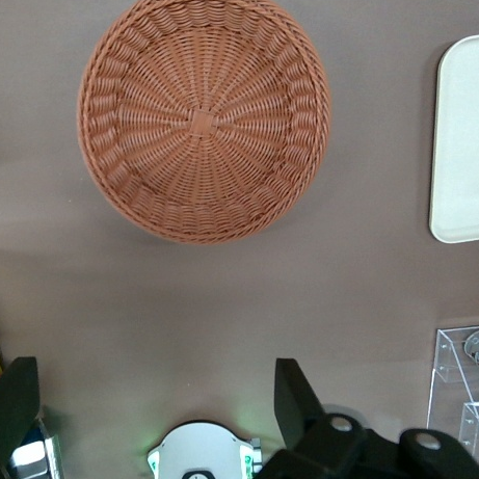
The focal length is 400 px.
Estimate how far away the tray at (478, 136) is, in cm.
52.1
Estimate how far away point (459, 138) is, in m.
0.521
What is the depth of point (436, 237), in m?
0.561
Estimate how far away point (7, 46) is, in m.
0.491
